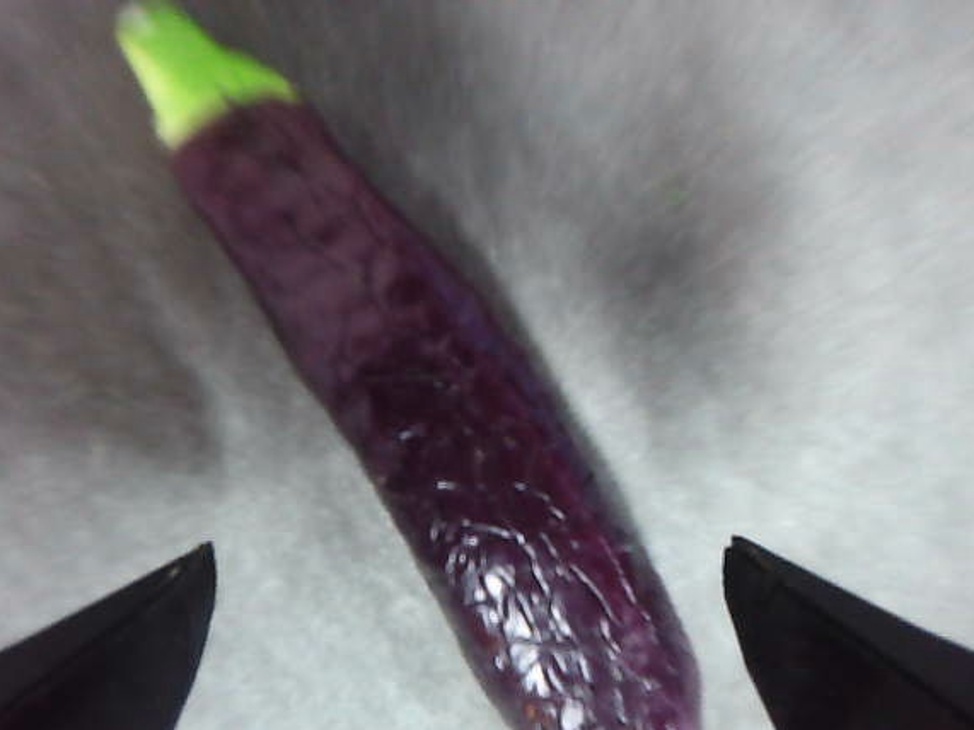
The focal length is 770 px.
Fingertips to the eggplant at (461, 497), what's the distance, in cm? About 1.5 cm.
